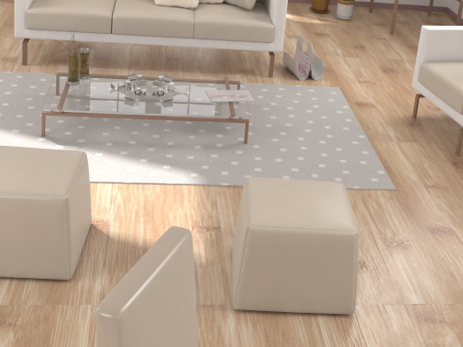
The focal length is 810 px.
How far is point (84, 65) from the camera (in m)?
4.988
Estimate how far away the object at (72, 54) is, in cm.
488.2
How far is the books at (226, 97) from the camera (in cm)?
502.4
